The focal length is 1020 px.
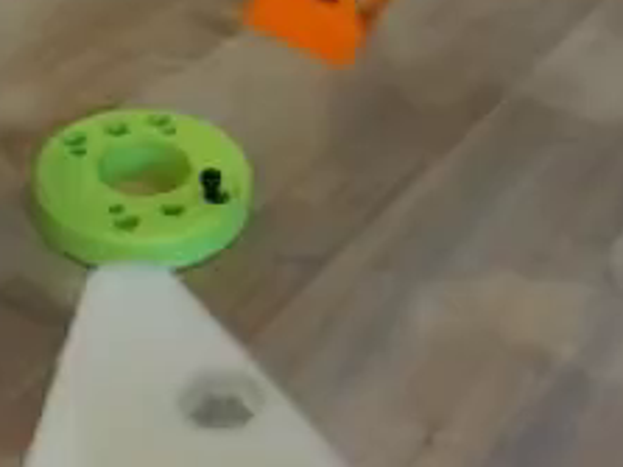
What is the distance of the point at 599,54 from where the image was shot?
57.2 centimetres

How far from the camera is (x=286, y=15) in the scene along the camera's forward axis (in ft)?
1.075

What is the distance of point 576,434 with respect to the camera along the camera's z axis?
0.363 metres

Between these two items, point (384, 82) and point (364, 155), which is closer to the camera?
point (364, 155)

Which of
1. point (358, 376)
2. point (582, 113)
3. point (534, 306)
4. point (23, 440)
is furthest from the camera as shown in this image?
point (582, 113)

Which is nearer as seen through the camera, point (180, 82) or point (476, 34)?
point (180, 82)

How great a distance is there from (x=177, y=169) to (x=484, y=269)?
0.137 m

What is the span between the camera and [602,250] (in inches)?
17.33

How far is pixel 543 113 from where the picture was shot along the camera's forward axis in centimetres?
52.0

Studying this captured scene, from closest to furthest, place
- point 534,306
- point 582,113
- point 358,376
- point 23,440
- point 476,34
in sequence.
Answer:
point 23,440
point 358,376
point 534,306
point 582,113
point 476,34

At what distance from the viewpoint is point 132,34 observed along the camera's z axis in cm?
53.9

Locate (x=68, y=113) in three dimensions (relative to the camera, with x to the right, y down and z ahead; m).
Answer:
(-0.114, -0.057, 0.481)

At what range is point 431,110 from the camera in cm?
51.0

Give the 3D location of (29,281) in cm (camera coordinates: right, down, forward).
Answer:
(-10.8, 1.8, 39.6)

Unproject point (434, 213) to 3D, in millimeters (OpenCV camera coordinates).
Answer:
(55, -9, 448)

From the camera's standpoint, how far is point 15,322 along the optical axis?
0.380 metres

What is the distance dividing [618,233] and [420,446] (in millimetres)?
156

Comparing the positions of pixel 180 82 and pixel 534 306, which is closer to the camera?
pixel 534 306

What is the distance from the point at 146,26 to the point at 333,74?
0.107 m

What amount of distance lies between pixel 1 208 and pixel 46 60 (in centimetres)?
11.6

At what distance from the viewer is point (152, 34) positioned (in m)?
0.541

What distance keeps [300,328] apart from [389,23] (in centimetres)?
24.6

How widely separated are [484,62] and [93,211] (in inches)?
9.83
